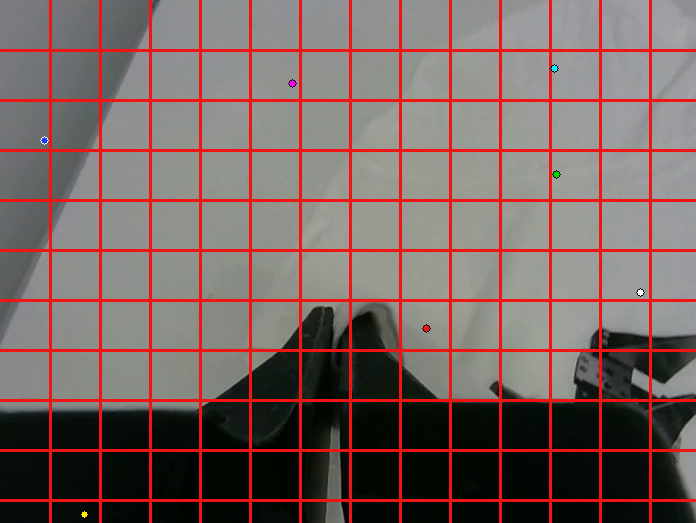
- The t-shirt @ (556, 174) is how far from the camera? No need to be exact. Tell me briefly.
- That's 31 centimeters.
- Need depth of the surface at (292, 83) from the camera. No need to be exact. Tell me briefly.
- Roughly 40 centimeters.
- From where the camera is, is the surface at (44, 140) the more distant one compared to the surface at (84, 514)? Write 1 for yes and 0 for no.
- 1
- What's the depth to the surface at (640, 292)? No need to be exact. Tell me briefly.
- 28 centimeters or so.
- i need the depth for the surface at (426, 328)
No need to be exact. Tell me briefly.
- 31 centimeters from the camera.
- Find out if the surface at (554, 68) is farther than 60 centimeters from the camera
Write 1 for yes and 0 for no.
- 0
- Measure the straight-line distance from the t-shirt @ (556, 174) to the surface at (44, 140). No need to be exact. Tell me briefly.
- approx 50 centimeters
